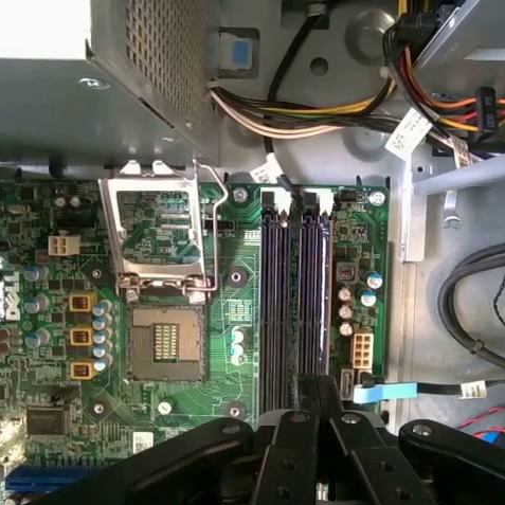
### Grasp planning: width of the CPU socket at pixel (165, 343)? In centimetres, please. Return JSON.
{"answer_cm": 4.1}

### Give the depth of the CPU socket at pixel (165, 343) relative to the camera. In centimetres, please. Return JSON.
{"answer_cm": 22.6}

